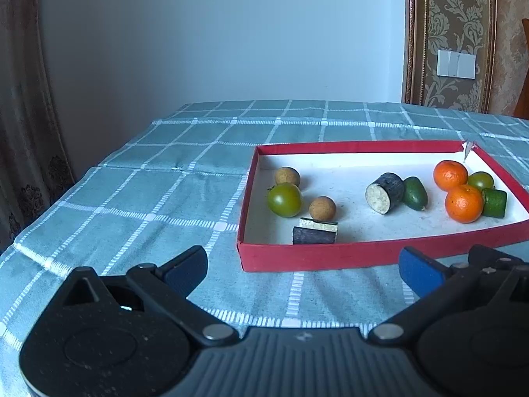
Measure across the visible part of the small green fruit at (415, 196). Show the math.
True span ≈ 3.6 cm
Endpoints: (415, 176), (415, 210)
Apparent span = 210 - 176 = 34 px
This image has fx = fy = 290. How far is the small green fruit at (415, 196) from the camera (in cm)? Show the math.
Distance from the camera = focal length × true span / apparent span = 290 × 3.6 / 34 = 30.7 cm
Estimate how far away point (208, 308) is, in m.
0.194
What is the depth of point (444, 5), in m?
0.727
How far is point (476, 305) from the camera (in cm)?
8.1
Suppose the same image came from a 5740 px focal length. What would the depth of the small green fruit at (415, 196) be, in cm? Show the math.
Distance from the camera = focal length × true span / apparent span = 5740 × 3.6 / 34 = 607.8 cm
